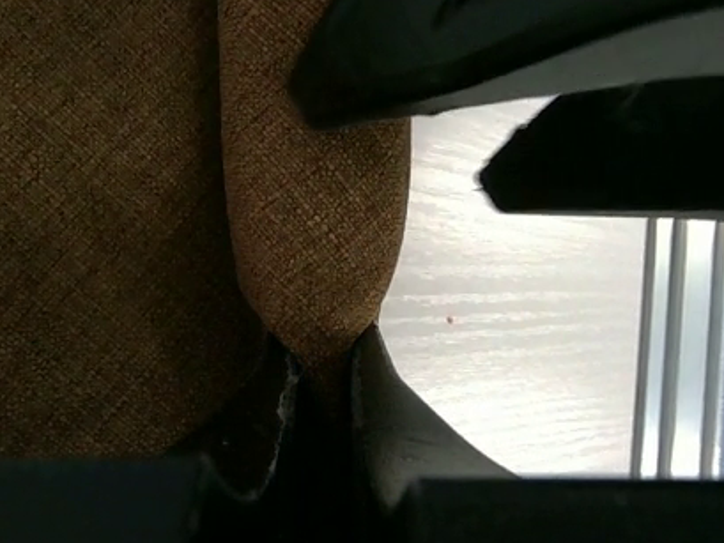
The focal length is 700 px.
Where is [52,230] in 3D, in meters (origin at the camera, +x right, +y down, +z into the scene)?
(-0.058, -0.008, 0.126)

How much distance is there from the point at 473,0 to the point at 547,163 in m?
0.07

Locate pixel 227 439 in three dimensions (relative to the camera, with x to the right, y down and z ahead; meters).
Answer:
(-0.017, 0.021, 0.088)

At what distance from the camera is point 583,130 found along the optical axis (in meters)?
0.14

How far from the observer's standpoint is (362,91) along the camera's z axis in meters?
0.10

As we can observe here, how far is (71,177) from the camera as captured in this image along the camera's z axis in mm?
127

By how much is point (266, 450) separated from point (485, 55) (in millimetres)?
54

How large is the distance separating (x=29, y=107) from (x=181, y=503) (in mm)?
111

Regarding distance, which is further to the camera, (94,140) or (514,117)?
(514,117)

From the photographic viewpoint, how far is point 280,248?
0.407 feet

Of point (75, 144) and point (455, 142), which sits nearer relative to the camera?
point (75, 144)

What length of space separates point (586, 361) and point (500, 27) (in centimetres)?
16.8

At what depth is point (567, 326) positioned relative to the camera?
0.22m

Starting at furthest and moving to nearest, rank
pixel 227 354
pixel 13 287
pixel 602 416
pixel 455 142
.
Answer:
pixel 602 416
pixel 455 142
pixel 227 354
pixel 13 287

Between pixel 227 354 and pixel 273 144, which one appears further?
pixel 227 354

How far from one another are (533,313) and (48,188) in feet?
0.47

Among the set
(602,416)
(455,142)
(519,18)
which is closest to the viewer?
(519,18)

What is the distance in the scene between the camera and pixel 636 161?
13.1 centimetres

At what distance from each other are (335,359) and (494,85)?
62 millimetres

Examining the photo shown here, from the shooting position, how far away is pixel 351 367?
0.12m

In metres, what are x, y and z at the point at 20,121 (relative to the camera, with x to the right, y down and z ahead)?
(-0.062, -0.027, 0.122)

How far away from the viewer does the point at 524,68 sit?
75mm

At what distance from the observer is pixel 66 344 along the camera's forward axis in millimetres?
129
